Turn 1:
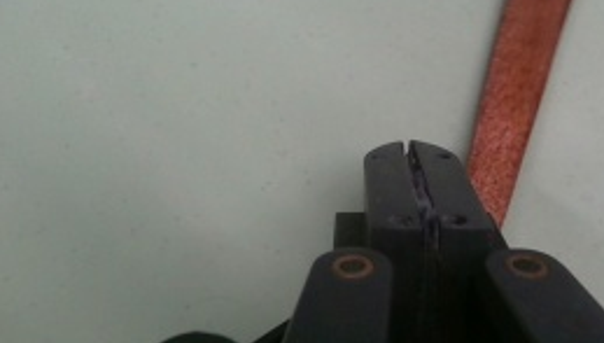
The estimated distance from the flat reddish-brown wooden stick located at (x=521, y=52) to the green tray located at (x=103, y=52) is 11 cm.
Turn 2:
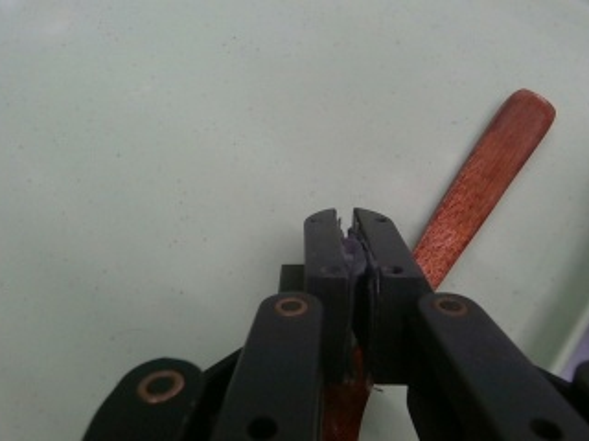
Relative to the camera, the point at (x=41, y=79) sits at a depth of 15 cm.
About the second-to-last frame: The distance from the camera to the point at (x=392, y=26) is 13 cm.
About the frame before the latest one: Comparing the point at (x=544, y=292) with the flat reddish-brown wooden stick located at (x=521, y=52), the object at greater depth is the flat reddish-brown wooden stick located at (x=521, y=52).
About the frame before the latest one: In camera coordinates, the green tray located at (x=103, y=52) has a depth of 14 cm.
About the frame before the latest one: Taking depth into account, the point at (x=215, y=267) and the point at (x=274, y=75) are 5 cm apart.
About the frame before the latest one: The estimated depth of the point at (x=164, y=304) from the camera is 12 cm.
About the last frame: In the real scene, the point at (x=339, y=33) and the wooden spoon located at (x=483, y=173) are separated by 7 cm, point to point.
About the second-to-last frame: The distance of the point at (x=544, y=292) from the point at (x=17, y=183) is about 12 cm.
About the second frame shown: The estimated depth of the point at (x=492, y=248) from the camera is 12 cm.
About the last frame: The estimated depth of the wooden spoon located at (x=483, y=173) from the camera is 12 cm.
